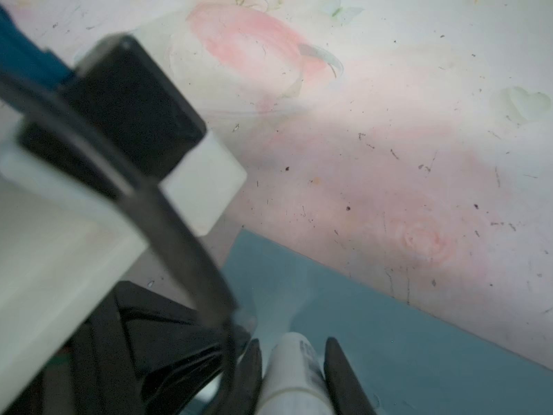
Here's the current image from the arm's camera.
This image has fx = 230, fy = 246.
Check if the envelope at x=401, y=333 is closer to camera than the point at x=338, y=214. yes
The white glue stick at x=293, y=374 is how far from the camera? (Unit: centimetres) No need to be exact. The white glue stick at x=293, y=374 sits about 7 centimetres away.
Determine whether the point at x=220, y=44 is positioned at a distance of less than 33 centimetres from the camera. yes
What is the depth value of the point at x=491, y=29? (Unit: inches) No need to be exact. I'd say 9 inches.
